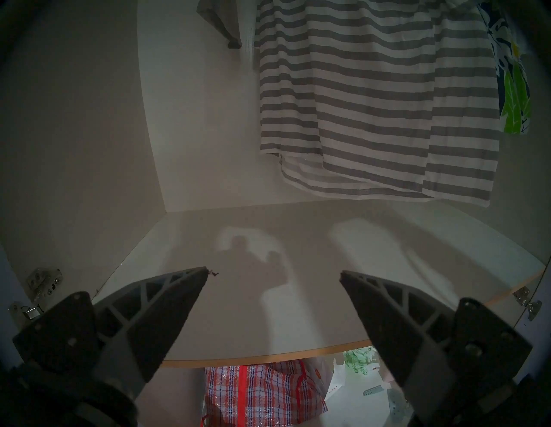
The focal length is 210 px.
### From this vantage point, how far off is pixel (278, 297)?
32.8 centimeters, roughly.

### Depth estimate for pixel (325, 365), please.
That's 70.8 centimeters.

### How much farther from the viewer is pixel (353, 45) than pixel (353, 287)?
Close to 22.0 centimeters.

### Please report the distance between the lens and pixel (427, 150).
Depth: 32.9 centimeters.

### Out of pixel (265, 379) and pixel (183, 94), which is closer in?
That would be pixel (183, 94).

